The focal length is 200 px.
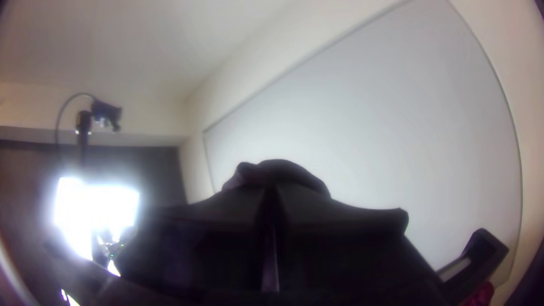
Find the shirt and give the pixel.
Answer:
[283, 171]

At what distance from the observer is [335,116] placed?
2.773 ft

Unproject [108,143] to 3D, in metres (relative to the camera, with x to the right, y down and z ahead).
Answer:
(-1.506, 0.121, 1.314)

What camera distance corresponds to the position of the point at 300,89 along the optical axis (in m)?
0.965

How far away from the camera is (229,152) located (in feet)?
4.269

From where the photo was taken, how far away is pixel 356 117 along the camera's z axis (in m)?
0.781

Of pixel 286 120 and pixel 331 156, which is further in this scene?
pixel 286 120

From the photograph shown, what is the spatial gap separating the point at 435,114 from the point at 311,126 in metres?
0.579

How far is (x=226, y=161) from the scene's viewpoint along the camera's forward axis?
52.23 inches

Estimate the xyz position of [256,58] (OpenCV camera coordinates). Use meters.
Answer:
(-0.101, -0.451, 1.162)

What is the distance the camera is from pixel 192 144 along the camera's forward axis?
1648 millimetres

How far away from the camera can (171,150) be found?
1.840 meters

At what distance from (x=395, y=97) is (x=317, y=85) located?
37.8 centimetres

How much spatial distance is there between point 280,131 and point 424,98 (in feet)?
2.393

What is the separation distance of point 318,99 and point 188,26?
88.3 centimetres

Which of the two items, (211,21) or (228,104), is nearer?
(211,21)

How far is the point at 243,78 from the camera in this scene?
4.019ft
